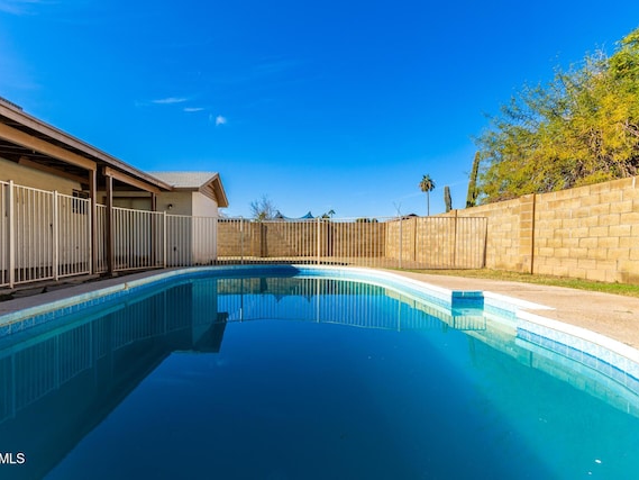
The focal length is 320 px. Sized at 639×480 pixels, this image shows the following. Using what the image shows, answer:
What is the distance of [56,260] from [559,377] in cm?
815

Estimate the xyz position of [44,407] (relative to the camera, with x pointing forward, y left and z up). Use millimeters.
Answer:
(2229, 2004, -1217)

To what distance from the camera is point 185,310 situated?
548 centimetres

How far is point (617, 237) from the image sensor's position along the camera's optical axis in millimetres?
6236

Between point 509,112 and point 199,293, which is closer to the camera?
point 199,293

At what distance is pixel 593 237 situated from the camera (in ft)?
22.0

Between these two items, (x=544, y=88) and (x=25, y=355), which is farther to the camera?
(x=544, y=88)

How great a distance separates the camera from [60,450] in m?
1.73

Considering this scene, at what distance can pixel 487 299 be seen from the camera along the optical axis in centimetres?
577

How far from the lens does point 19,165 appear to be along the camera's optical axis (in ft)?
23.8

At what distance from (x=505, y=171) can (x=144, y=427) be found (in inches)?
620

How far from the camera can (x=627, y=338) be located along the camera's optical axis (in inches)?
122

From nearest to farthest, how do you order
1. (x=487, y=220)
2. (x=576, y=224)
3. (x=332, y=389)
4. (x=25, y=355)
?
(x=332, y=389), (x=25, y=355), (x=576, y=224), (x=487, y=220)

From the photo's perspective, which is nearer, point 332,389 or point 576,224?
point 332,389

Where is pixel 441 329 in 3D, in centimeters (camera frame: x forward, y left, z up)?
(455, -169, -125)

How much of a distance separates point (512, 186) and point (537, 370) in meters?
13.2

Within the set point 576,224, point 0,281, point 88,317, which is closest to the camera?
point 88,317

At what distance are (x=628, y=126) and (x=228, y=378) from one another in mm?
11976

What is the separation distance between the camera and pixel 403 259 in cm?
1329

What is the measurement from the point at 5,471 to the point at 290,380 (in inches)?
71.2

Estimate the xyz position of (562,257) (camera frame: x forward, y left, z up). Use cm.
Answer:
(746, -542, -40)

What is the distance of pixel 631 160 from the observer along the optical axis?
9465 mm

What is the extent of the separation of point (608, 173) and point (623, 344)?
9.50 metres
